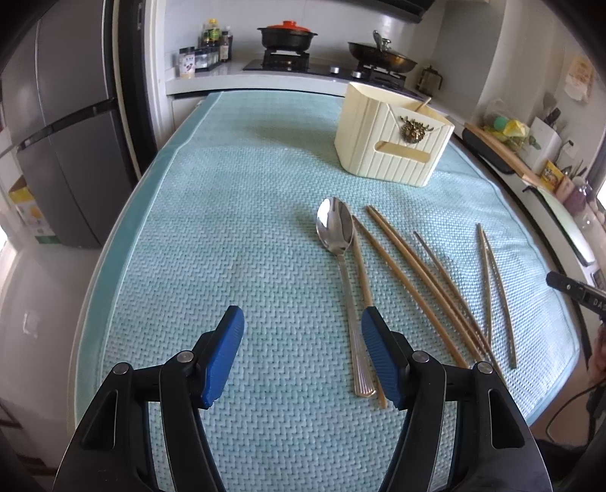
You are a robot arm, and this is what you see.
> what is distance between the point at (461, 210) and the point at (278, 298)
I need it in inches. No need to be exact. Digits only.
13
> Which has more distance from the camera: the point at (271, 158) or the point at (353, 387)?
point at (271, 158)
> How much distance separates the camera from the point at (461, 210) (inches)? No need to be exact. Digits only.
13
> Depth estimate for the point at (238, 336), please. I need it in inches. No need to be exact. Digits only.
4
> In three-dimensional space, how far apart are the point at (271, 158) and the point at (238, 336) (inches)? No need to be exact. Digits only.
12
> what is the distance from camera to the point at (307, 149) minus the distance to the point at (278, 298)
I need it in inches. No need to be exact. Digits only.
6
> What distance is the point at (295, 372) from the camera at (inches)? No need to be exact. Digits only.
6
